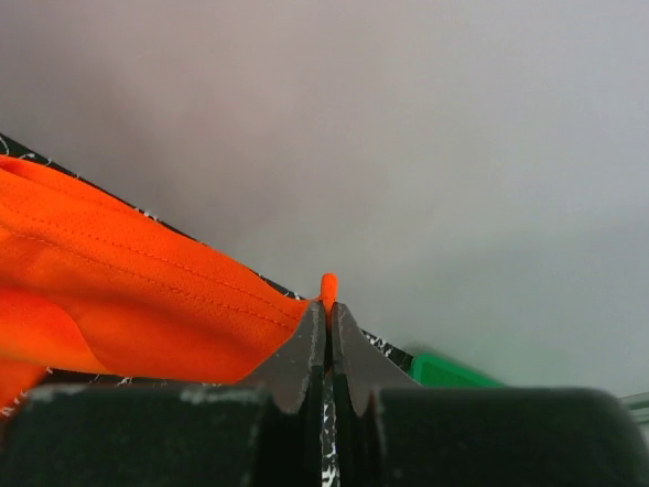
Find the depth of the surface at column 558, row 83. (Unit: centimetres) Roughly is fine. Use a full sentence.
Measured from the camera, the surface at column 558, row 83 is 29 cm away.
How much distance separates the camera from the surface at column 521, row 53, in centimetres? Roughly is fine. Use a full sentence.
In this image, the depth of the surface at column 521, row 53 is roughly 28 cm.
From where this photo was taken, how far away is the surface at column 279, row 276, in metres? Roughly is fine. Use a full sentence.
From the viewpoint of this photo, the surface at column 279, row 276 is 0.60 m away.
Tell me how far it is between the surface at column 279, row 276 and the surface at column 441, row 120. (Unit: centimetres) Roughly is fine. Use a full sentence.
The straight-line distance between the surface at column 279, row 276 and the surface at column 441, row 120 is 33 cm.
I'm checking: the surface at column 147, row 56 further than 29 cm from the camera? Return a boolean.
true
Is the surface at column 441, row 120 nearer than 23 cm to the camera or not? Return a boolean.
false
